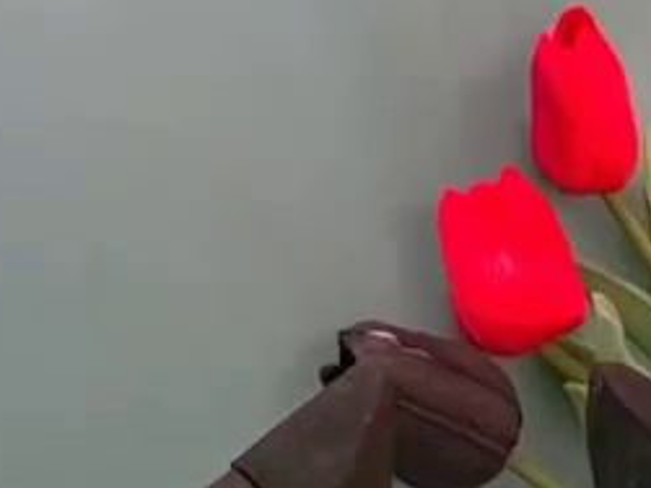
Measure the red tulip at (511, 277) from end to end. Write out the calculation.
Real size ≈ 4.3 cm
Endpoints: (475, 185), (538, 347)
Size in pixels = √((538 - 475)² + (347 - 185)²) = 174 px
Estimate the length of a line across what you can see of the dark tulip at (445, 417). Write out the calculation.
Real size ≈ 4.4 cm
Endpoints: (369, 323), (493, 476)
Size in pixels = √((493 - 369)² + (476 - 323)²) = 197 px
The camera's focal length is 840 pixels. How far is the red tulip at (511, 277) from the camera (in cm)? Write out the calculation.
Distance from the camera = focal length · real size / size in pixels = 840 · 4.3 / 174 = 20.8 cm
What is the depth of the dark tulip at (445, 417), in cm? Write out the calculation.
Distance from the camera = focal length · real size / size in pixels = 840 · 4.4 / 197 = 18.8 cm
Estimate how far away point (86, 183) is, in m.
0.186
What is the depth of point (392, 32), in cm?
22.8
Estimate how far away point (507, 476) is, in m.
0.212
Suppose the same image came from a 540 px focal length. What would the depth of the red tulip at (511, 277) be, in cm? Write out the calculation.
Distance from the camera = focal length · real size / size in pixels = 540 · 4.3 / 174 = 13.3 cm
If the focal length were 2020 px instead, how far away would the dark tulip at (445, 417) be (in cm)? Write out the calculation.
Distance from the camera = focal length · real size / size in pixels = 2020 · 4.4 / 197 = 45.1 cm
